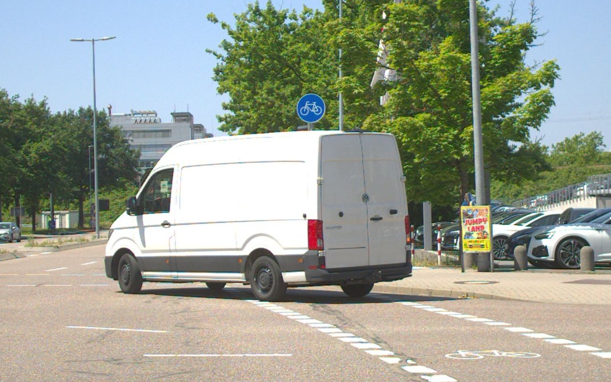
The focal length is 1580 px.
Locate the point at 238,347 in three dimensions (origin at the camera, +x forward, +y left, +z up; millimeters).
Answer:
(15843, 667, -1558)

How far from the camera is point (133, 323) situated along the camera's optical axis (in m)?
19.1

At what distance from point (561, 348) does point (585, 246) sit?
17.3m

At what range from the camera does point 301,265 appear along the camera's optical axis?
75.5ft

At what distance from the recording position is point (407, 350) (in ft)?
49.5

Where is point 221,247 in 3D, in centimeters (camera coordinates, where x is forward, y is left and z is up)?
(2454, 130, -88)

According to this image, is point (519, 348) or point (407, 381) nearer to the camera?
point (407, 381)

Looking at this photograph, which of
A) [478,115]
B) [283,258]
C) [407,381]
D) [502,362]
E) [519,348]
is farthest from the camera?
[478,115]

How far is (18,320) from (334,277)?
4937 mm

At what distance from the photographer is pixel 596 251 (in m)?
32.4

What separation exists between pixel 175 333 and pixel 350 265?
511cm

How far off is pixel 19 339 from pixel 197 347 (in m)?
2.17

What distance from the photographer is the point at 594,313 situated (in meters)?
20.3

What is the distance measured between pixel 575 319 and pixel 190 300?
6920mm

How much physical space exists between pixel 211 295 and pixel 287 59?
4161 cm

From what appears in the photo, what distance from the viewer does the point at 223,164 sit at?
24657 mm

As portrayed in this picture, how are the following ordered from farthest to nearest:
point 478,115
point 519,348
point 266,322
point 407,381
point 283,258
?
point 478,115
point 283,258
point 266,322
point 519,348
point 407,381

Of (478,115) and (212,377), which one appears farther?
(478,115)

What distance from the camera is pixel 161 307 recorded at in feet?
72.0

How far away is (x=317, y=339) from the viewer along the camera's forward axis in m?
16.7

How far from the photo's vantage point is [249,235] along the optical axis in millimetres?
23932

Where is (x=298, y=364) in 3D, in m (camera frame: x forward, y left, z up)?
(14.11, 0.06, -1.54)
